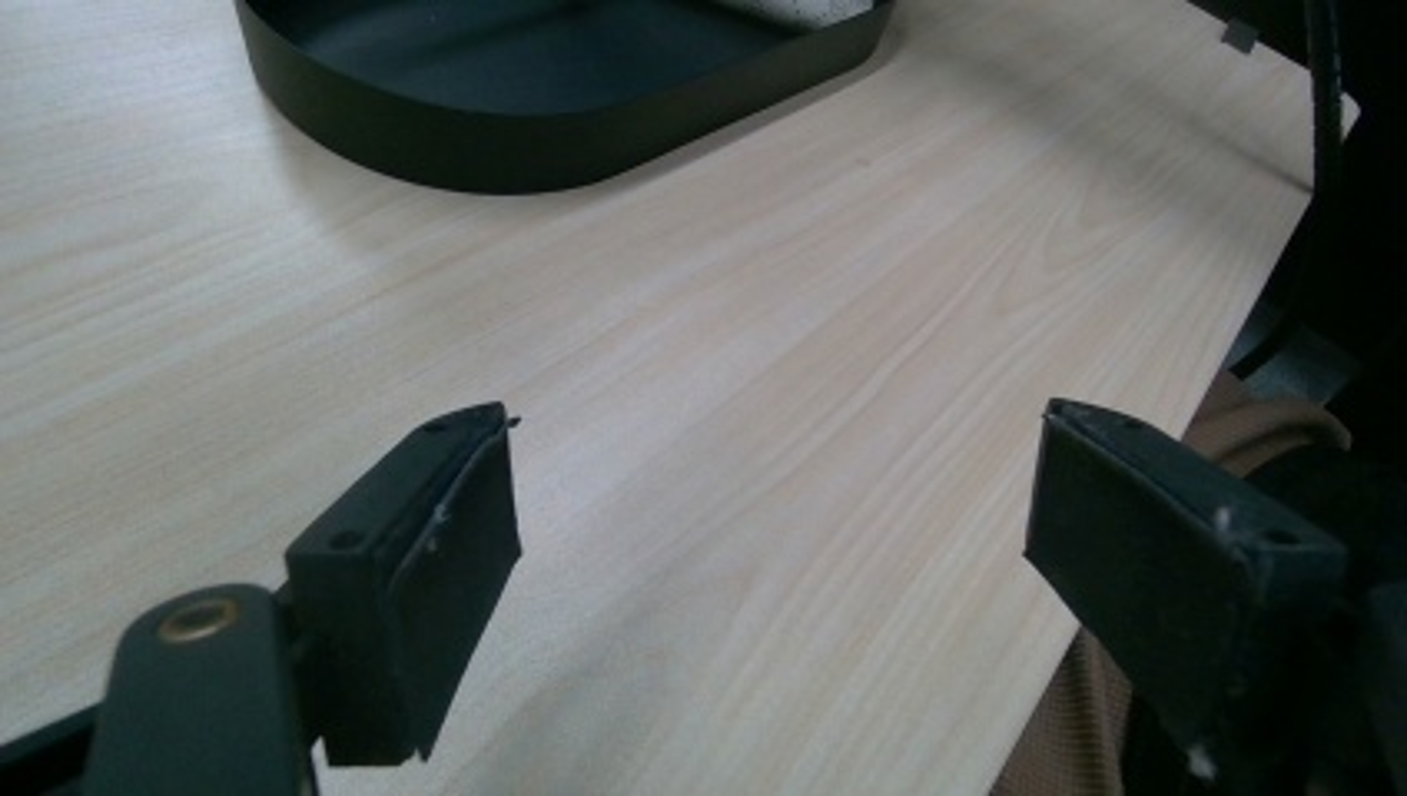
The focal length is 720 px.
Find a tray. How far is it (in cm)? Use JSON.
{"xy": [436, 121], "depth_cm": 20.1}
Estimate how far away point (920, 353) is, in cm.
23.1
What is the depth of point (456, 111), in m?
0.199
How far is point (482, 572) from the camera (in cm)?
8.8
